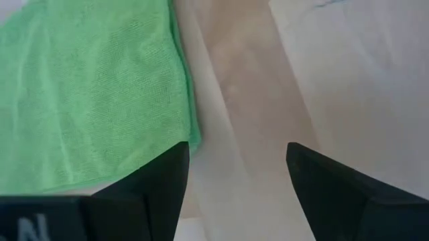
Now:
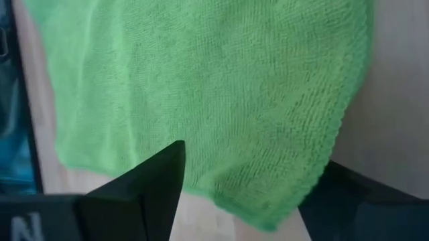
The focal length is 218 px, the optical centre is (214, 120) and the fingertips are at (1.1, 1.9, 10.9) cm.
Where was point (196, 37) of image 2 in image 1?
[99, 71]
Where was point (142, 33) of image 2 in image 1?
[64, 74]
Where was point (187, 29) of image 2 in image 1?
[93, 67]
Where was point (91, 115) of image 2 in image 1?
[29, 144]
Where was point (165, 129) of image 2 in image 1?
[90, 139]
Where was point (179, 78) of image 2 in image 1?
[93, 101]
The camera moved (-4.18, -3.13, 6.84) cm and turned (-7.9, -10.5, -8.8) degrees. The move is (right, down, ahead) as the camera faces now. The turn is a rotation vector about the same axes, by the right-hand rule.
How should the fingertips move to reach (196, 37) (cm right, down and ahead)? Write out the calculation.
In image 1: (99, 71)
Lens distortion: small
Corrected for the turn = (99, 71) rotated by (7.9, 10.5, 8.8) degrees = (153, 29)
Parallax in x = 153 − 196 = -43 px
Pixels from centre = 153 − 214 = -61 px
Depth = (focal length × move right − pixels from centre × move ahead) / parallax = (218 × (-4.18) − (-61) × 6.84) / (-43) = (-911.24 − (-417.24)) / (-43) = -494 / (-43) = 11.5 cm
Right of the camera = (x − centre x) × depth / focal length = (196 − 214) × 11.5 / 218 = -0.9 cm
Down from the camera = (y − centre y) × depth / focal length = (37 − 120) × 11.5 / 218 = -4.4 cm
From the fingertips = (right, down, depth) − fingertips = (-0.9, -4.4, 11.5) − (1.1, 1.9, 10.9) = (-2.0, -6.3, 0.6) cm
Between the fingers? no
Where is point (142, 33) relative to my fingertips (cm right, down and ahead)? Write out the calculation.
In image 1: (64, 74)
Lens distortion: small, but the parallax is too slight for a reliable depth
Depth by eye ≈ 15.0 cm
Right of the camera = (x − centre x) × depth / focal length = (142 − 214) × 15.0 / 218 = -5.0 cm
Down from the camera = (y − centre y) × depth / focal length = (33 − 120) × 15.0 / 218 = -6.0 cm
From the fingertips = (right, down, depth) − fingertips = (-5.0, -6.0, 15.0) − (1.1, 1.9, 10.9) = (-6.1, -7.9, 4.1) cm
Between the fingers? no
